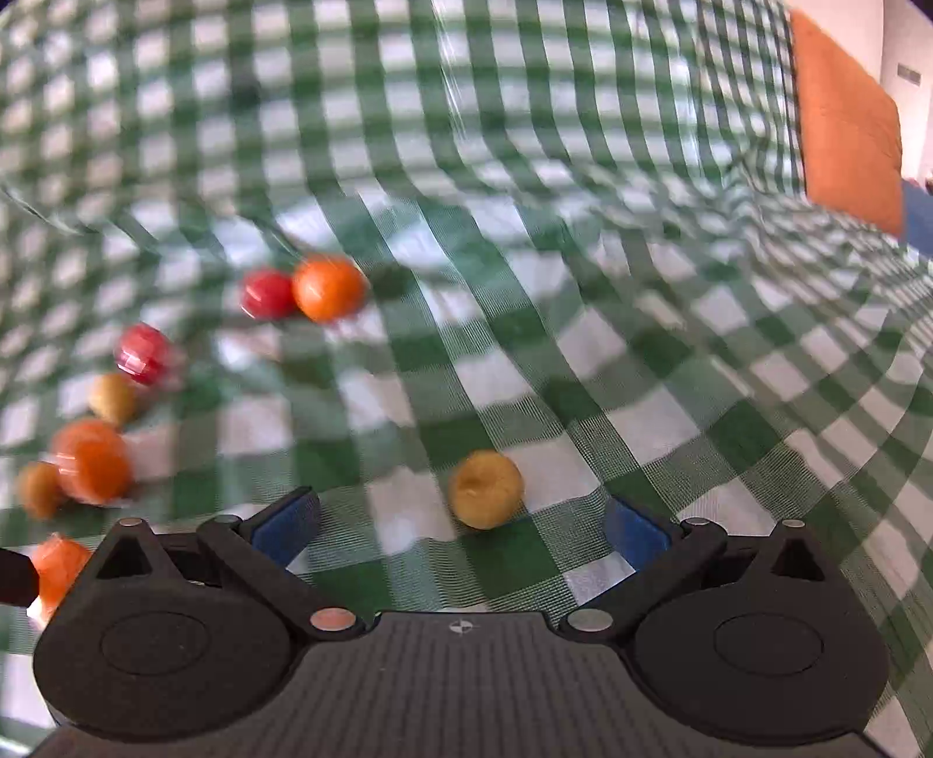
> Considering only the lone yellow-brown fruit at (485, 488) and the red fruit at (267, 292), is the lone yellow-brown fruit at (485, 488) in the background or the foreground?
the foreground
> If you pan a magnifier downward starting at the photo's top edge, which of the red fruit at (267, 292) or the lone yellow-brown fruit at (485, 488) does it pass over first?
the red fruit
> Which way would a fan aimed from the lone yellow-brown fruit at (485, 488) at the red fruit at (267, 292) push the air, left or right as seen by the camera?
left
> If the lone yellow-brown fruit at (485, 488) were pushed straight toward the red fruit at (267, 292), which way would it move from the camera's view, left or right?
left
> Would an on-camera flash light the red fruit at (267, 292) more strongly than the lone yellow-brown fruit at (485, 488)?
no
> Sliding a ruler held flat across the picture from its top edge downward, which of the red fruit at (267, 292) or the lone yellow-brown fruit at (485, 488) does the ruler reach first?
the red fruit
